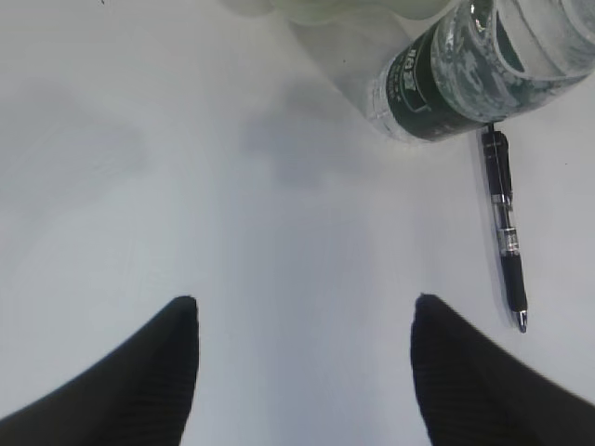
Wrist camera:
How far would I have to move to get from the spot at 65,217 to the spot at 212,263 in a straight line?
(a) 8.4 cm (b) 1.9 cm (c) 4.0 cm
(a) 8.4 cm
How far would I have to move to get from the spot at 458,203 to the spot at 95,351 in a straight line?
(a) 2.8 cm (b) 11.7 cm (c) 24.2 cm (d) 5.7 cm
(c) 24.2 cm
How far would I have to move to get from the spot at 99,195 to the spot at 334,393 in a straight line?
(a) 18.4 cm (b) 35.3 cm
(a) 18.4 cm
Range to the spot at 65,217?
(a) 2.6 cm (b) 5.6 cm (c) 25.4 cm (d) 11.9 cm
(c) 25.4 cm
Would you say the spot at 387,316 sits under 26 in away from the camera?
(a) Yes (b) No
(a) Yes
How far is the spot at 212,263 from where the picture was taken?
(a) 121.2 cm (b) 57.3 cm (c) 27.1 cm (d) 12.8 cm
(c) 27.1 cm
